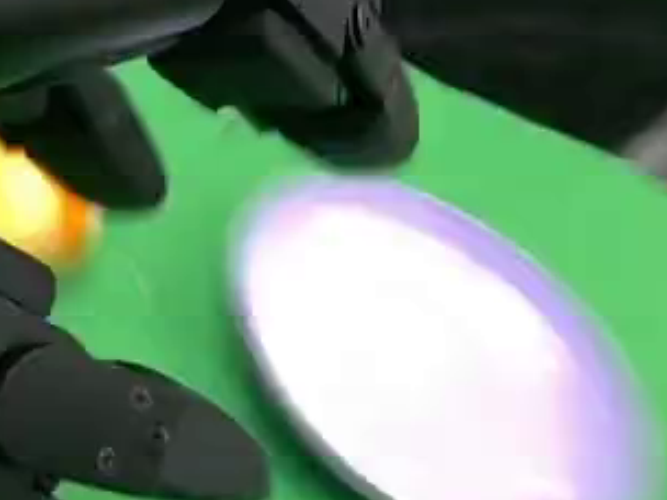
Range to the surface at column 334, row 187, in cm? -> 41.0
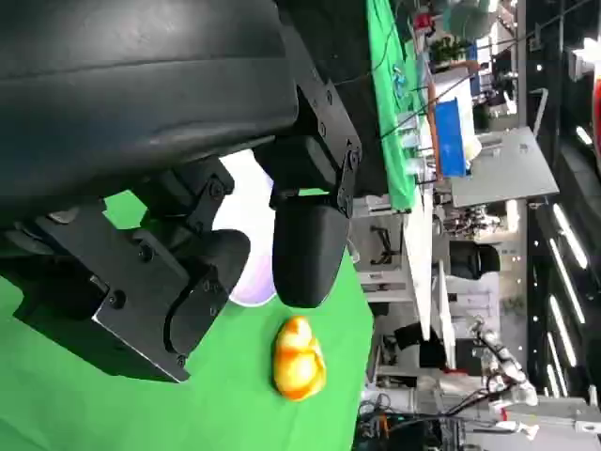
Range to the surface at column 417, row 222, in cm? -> 143.3
